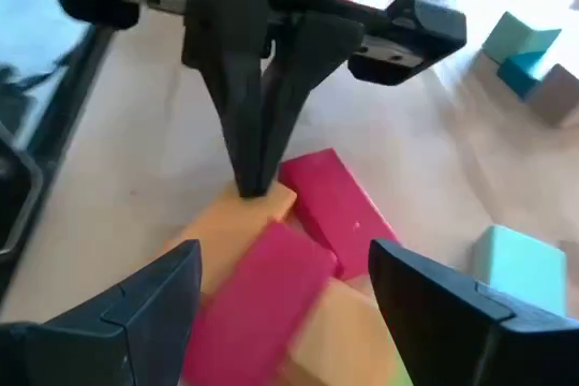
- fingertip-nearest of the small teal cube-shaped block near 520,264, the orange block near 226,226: the orange block
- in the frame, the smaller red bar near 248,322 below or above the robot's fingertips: below
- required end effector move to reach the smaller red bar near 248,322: left: 1.3 centimetres, down: 2.2 centimetres and back: 0.6 centimetres
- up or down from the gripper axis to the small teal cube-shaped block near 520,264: down
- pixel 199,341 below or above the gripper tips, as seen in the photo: below
